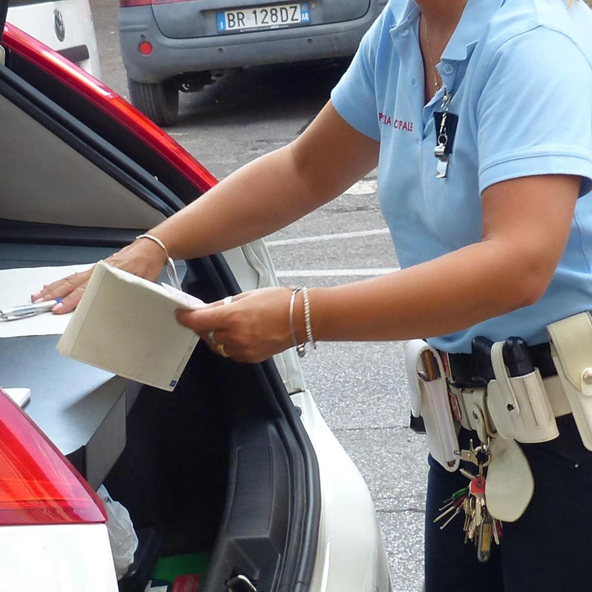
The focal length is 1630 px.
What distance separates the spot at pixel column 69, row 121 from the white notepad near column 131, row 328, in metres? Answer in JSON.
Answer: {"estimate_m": 0.623}
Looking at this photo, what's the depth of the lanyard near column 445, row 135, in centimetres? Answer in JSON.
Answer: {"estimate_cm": 197.9}
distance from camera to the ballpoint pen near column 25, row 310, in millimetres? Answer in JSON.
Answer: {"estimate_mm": 2452}
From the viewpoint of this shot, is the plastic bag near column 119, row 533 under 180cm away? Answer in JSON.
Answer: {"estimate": false}
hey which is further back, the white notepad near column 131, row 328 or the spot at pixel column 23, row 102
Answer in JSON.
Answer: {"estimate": "spot at pixel column 23, row 102"}
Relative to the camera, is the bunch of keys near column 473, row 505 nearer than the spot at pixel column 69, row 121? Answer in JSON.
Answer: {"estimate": true}
